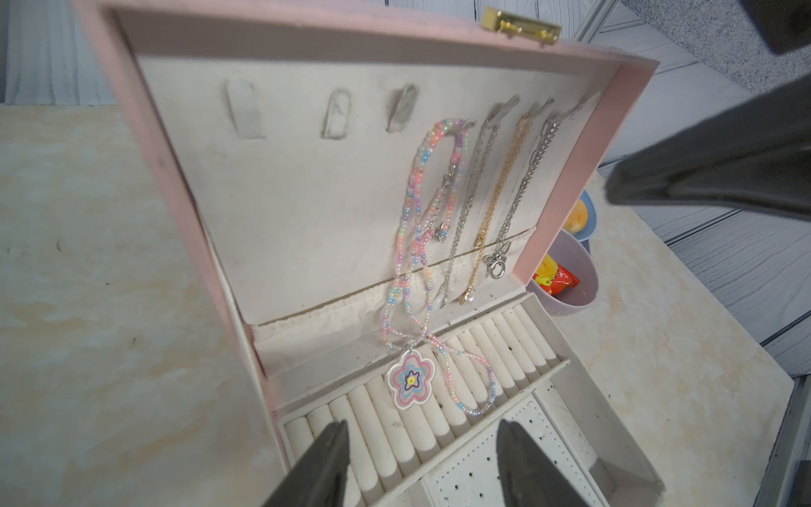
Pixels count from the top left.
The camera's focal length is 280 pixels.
With x growing to the right, is centre_x minus the jewelry box near [283, 101]'s x greater than zero?
yes
If this scene were split into depth-ordered layers for compositing, would the layer for the flower pendant near [409, 375] sit below the layer for the gold clasp near [502, 22]?
yes
Viewed upside down, would the gold clasp near [502, 22] look lower in the photo than the flower pendant near [409, 375]?
yes
